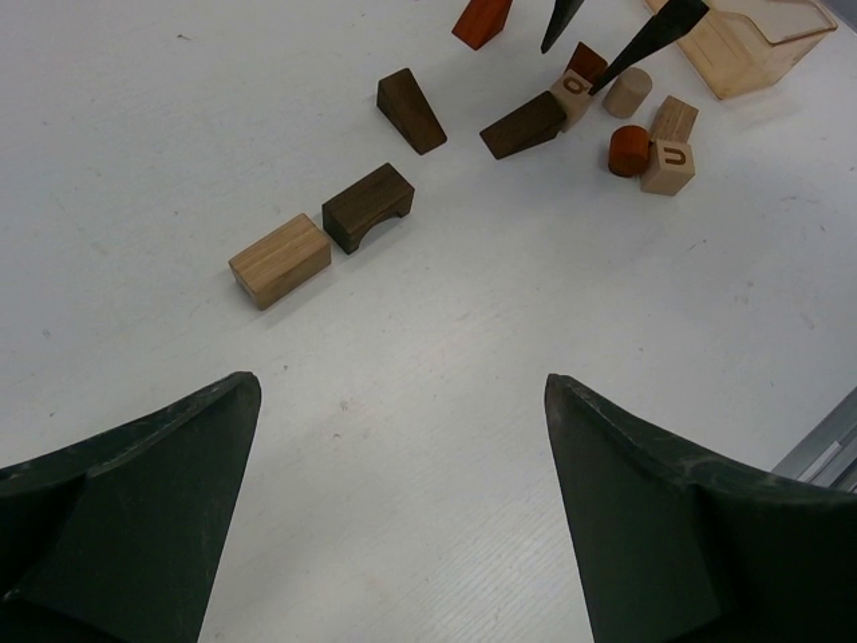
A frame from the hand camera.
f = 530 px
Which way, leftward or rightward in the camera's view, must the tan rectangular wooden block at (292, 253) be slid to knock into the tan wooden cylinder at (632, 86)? Rightward.
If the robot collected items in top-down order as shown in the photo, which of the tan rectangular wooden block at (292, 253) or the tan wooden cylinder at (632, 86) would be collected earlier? The tan wooden cylinder.
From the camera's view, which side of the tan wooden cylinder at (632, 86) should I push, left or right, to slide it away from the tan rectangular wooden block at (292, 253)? Left.
